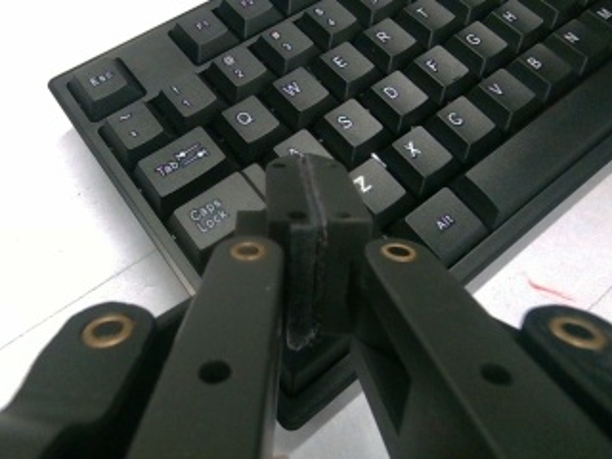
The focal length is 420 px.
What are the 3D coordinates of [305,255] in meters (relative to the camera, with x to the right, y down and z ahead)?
(0.000, 0.005, 0.082)

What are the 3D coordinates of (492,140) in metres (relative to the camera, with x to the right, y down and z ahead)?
(0.056, -0.027, 0.130)

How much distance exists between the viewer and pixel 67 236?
0.123m

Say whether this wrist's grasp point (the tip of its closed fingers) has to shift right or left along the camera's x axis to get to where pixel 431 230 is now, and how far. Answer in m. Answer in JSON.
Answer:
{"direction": "right", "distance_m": 0.037}

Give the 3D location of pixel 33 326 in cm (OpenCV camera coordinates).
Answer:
(-7.7, 2.7, 11.1)

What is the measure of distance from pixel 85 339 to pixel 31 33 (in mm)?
156

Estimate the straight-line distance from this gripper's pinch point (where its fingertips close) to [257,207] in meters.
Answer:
0.009

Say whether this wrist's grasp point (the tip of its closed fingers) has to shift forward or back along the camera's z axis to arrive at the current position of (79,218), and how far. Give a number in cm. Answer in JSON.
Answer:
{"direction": "forward", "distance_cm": 1.8}

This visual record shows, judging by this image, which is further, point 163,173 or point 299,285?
point 163,173

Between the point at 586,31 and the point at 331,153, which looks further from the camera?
the point at 586,31

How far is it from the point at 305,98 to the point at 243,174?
0.031m

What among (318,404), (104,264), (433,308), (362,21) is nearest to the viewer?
(433,308)

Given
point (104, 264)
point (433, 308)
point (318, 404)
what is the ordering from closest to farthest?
1. point (433, 308)
2. point (318, 404)
3. point (104, 264)

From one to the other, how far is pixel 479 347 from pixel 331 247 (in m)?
0.033

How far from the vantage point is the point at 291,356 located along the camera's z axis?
0.314 ft

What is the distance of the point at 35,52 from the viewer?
5.99 inches

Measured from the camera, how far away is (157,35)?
13.7cm

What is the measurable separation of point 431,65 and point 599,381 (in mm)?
106

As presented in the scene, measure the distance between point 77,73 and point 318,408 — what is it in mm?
119

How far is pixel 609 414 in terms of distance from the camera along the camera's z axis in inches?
2.13

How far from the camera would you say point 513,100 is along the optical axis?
0.434 feet

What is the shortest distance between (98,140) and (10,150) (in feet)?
0.140

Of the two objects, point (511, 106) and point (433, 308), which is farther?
point (511, 106)

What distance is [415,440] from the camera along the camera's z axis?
63 mm

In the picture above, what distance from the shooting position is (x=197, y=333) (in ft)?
0.189

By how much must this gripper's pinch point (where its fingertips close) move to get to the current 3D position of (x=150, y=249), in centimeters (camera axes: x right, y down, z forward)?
(-4.4, 1.1, 1.6)

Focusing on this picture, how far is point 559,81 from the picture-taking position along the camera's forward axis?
0.138 m
